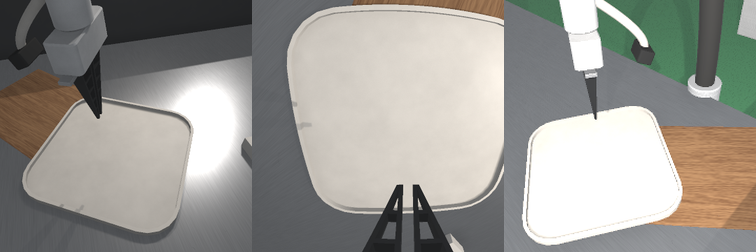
how far away is the tray located at <406, 104> from the camera in this shot -> 22.7cm or so.
How far from point <418, 132> is point <393, 224>? -> It comes to 20.9cm.
Depth reading at point <490, 203>? -> I'd say 30.9cm.
In the actual world, the tray located at <406, 104> is how far from point <490, 203>? -> Around 27.5cm.
Which sits in front relative to the camera, point <484, 23> or point <418, 132>? -> Point <484, 23>, I think.
